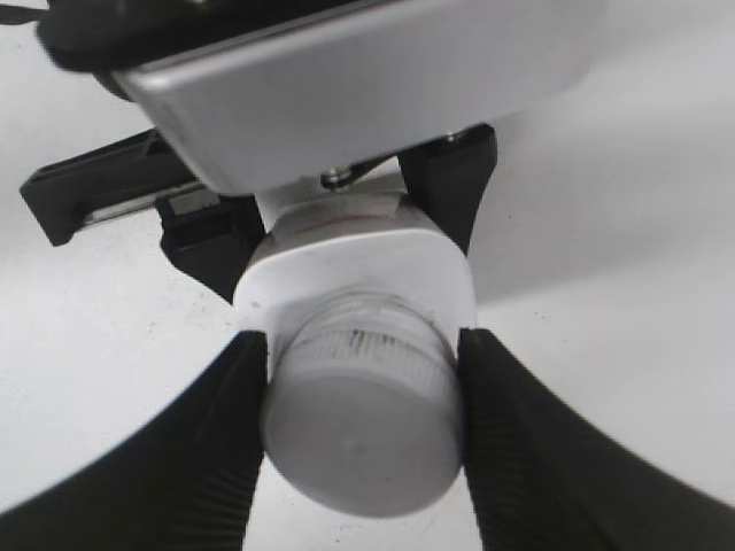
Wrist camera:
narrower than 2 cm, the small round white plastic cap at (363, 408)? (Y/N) N
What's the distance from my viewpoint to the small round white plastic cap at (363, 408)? 9.7 cm
